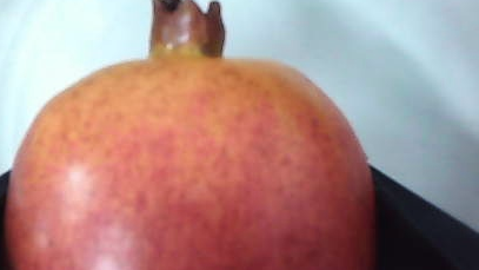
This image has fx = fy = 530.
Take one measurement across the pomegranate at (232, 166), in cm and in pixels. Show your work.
Physical span ≈ 6.5 cm
Edges: (13, 166), (367, 166)
Span in pixels = 367 − 13 = 354 px
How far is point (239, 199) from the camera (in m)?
0.080
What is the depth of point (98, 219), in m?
0.080
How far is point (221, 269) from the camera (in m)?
0.077
